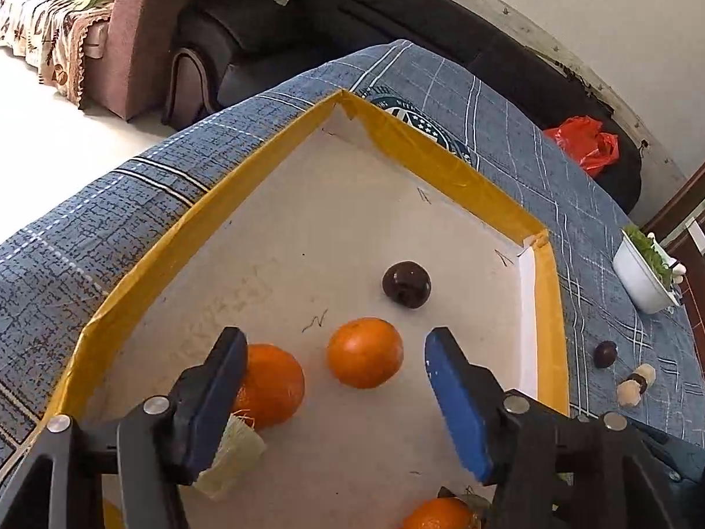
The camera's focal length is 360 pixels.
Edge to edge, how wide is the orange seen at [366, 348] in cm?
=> 3.3
